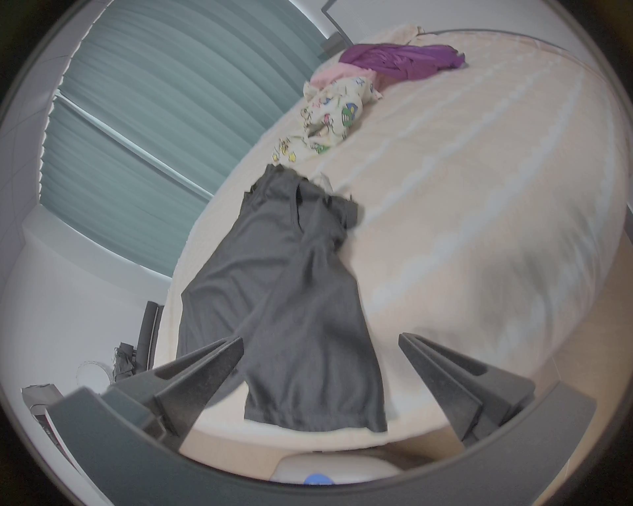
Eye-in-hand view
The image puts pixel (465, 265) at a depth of 0.09 meters.
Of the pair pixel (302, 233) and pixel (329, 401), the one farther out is pixel (302, 233).
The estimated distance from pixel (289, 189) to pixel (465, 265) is 0.24 meters.
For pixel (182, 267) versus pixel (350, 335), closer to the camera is pixel (350, 335).
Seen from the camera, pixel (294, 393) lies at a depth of 0.13 meters.
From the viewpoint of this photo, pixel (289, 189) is 0.26 meters away.
